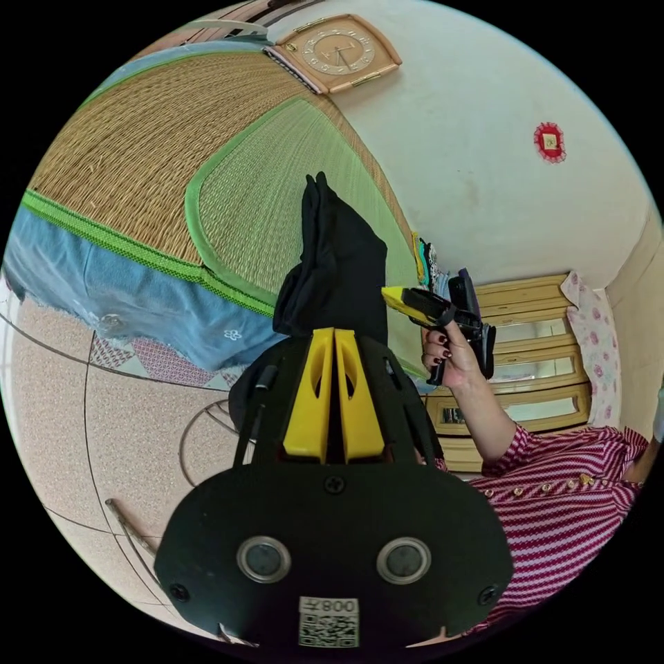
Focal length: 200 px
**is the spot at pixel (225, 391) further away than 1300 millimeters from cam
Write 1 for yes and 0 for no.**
0

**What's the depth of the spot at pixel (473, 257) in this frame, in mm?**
around 1380 millimeters

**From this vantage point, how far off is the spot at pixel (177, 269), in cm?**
around 13 centimeters

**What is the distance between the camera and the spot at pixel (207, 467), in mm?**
around 575 millimeters

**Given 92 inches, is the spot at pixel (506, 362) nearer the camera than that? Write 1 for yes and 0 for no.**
1

